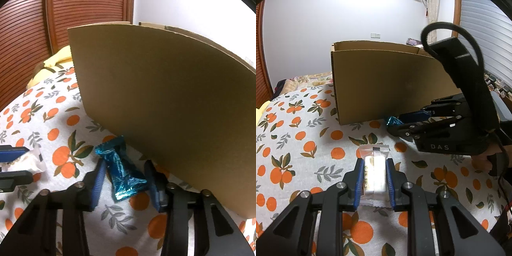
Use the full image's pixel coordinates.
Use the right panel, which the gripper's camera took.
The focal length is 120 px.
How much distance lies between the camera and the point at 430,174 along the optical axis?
5.96 inches

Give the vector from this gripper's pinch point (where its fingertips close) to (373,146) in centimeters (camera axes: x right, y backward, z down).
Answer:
(-0.3, -0.6, -1.7)

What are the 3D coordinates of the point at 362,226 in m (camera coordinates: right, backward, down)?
(-0.021, -0.094, 0.103)

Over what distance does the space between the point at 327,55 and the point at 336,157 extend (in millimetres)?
2015

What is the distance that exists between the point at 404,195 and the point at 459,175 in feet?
0.446

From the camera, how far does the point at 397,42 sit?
1830 mm

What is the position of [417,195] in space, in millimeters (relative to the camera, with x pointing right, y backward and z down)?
(22, -66, 42)

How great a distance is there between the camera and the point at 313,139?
0.550 feet

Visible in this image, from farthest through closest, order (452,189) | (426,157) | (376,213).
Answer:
(426,157), (452,189), (376,213)

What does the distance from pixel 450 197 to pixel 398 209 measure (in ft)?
0.113

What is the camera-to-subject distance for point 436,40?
1.575m

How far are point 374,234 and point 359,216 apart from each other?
27 millimetres

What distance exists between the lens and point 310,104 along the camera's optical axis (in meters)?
0.236

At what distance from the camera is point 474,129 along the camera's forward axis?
3.46 inches

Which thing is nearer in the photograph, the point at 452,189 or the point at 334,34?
the point at 452,189

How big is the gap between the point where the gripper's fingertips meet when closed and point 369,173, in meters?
0.021

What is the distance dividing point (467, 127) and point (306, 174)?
191 mm

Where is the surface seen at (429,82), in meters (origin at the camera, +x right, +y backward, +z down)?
(0.083, -0.199, -0.083)

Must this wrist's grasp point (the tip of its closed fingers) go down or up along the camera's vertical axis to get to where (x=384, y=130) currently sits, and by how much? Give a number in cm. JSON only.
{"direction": "up", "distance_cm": 3.3}

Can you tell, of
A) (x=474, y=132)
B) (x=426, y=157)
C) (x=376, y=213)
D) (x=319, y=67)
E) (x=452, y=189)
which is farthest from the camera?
(x=319, y=67)

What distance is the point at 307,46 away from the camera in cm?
125.2

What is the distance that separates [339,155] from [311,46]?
2.016 metres

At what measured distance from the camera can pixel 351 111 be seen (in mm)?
186

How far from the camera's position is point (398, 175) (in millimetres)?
91

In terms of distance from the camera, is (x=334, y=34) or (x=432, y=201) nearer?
(x=432, y=201)

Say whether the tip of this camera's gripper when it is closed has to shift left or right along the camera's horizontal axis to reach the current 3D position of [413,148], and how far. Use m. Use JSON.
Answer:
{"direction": "right", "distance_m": 0.054}

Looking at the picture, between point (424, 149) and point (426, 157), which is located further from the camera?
point (426, 157)
